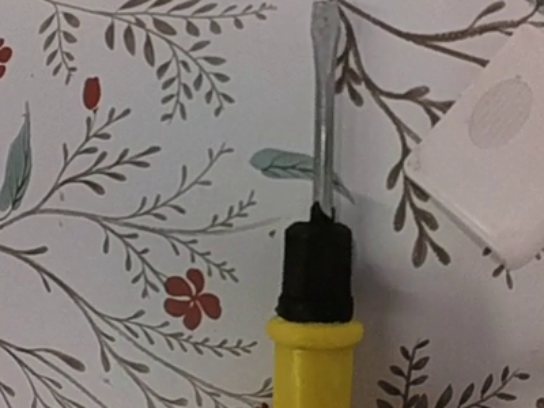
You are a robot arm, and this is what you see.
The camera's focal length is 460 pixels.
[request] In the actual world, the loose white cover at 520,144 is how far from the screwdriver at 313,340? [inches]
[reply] 2.4
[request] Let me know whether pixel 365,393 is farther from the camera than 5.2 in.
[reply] No
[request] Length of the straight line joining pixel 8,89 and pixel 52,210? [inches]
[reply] 1.8
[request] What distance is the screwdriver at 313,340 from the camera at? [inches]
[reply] 3.2
